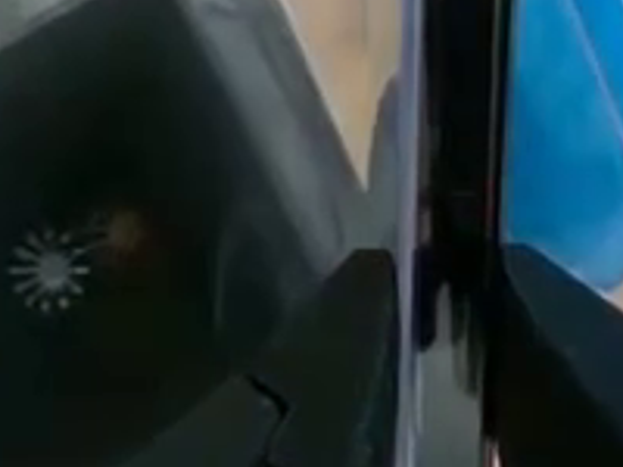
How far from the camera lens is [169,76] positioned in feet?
0.836

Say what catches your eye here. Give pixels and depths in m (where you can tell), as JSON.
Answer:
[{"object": "disc", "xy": [57, 253], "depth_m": 0.234}, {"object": "clear jewel case", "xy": [453, 113]}]

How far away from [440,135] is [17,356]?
158 mm

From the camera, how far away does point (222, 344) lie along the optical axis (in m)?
0.257

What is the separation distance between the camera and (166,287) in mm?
249

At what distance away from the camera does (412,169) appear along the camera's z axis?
93 millimetres

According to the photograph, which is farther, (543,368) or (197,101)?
(197,101)

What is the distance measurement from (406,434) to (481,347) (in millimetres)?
11

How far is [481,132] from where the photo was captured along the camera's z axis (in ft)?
0.301

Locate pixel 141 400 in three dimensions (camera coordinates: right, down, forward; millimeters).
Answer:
(-39, 38, 243)

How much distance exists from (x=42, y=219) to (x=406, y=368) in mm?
152

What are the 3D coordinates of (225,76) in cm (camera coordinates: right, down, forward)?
(-2.2, -4.2, 26.5)

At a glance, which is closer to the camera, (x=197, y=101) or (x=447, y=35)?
(x=447, y=35)

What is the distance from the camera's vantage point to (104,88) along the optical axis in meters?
0.244

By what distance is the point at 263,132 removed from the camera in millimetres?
271

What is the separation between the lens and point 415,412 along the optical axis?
10.0 cm
